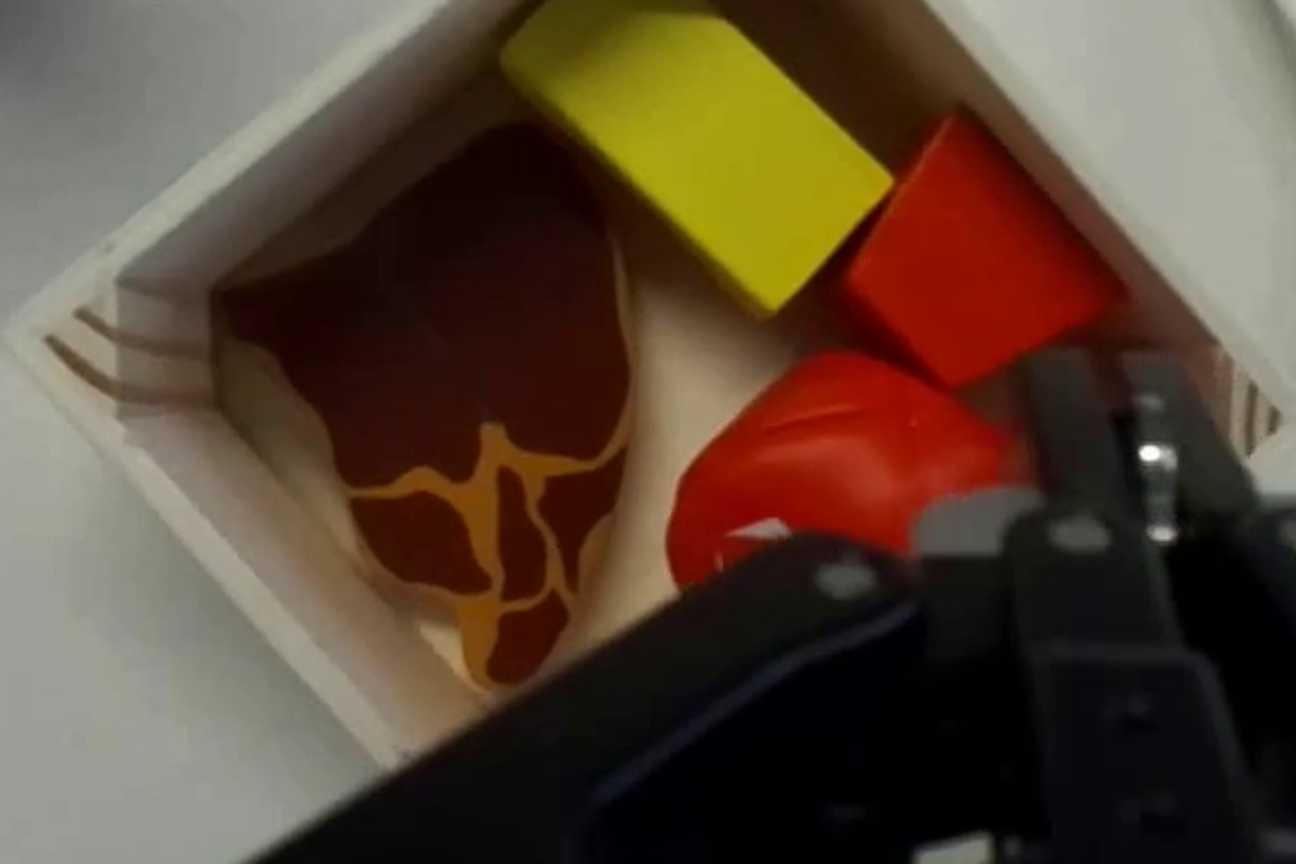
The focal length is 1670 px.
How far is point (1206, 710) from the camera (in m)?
0.10
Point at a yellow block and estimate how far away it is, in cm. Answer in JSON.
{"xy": [642, 71], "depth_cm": 26.3}
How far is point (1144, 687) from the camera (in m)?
0.10
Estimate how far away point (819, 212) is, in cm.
26.5
